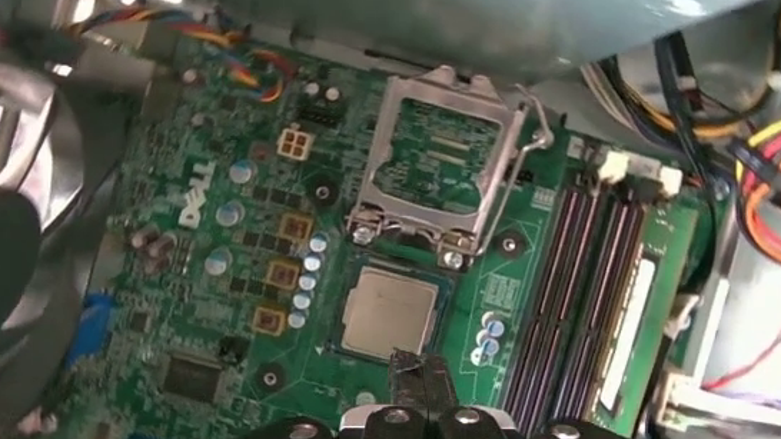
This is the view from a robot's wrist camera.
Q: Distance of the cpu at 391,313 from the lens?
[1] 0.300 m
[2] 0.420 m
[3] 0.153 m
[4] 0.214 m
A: 4
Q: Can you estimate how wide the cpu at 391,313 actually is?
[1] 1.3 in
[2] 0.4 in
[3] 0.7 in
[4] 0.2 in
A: 1
